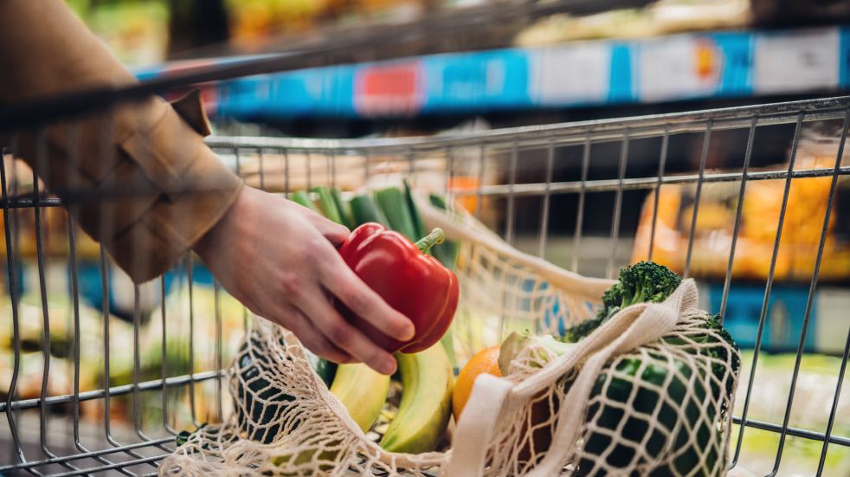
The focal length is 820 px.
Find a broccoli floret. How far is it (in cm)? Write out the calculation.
Location: (628, 294)
Opposite edges: (561, 338), (669, 268)
Size in the image = √((669 - 561)² + (338 - 268)²) = 129 px
Actual size ≈ 8.5 cm
Distance = focal length × actual size / size in the image = 820 × 8.5 / 129 = 54.0 cm
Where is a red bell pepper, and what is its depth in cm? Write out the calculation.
Location: (402, 283)
Opposite edges: (363, 224), (439, 338)
Size in the image = √((439 - 363)² + (338 - 224)²) = 137 px
Actual size ≈ 8.5 cm
Distance = focal length × actual size / size in the image = 820 × 8.5 / 137 = 50.9 cm
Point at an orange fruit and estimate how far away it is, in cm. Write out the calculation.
Location: (470, 376)
Opposite edges: (452, 410), (496, 346)
Size in the image = √((496 - 452)² + (410 - 346)²) = 78 px
Actual size ≈ 5.5 cm
Distance = focal length × actual size / size in the image = 820 × 5.5 / 78 = 57.8 cm
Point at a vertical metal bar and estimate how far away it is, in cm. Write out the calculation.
Location: (766, 292)
Opposite edges: (732, 466), (800, 115)
Size in the image = √((800 - 732)² + (466 - 115)²) = 358 px
Actual size ≈ 24.1 cm
Distance = focal length × actual size / size in the image = 820 × 24.1 / 358 = 55.2 cm
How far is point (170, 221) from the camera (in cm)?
41.9
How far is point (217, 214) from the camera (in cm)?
42.6
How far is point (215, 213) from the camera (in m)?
0.426
